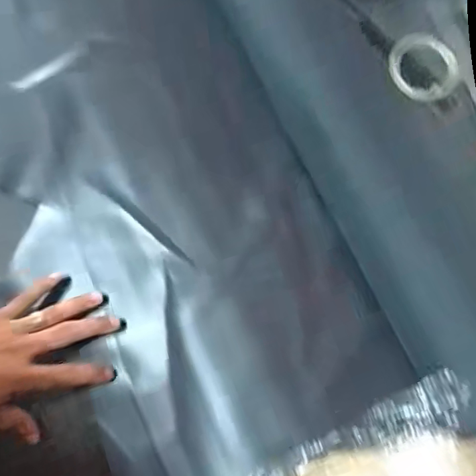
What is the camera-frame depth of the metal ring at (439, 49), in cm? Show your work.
Opposite edges: (388, 67), (459, 67)
True size parallel to the image plane ≈ 9.3 cm
Apparent size = 459 − 388 = 71 px
Focal length ≈ 500 px
Distance from the camera = focal length × true size / apparent size = 500 × 9.3 / 71 = 65.5 cm
